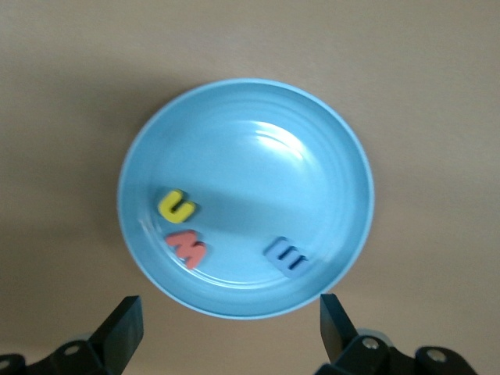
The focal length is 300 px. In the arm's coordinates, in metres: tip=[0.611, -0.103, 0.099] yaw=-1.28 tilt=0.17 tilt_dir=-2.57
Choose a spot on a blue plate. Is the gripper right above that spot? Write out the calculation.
Blue plate: pixel (269, 166)
Where the gripper would land: (232, 228)
Gap right in the picture ≈ 0.032 m
Gap up in the picture ≈ 0.053 m
Picture right, in the arm's axes = (cos(yaw), sin(yaw)) = (cos(-1.28), sin(-1.28)) = (0.287, -0.958)
Picture up, in the arm's axes = (-sin(yaw), cos(yaw)) = (0.958, 0.287)
Move = gap right · picture right + gap up · picture up = 0.032 · (0.287, -0.958) + 0.053 · (0.958, 0.287) = (0.060, -0.015) m
Goal = tip + move = (0.611, -0.103) + (0.060, -0.015) = (0.671, -0.118) m
Distance to move = √(0.060² + (-0.015)²) = 0.062 m
Lined up (within 0.02 m)? 0.062 ≥ 0.02, so no
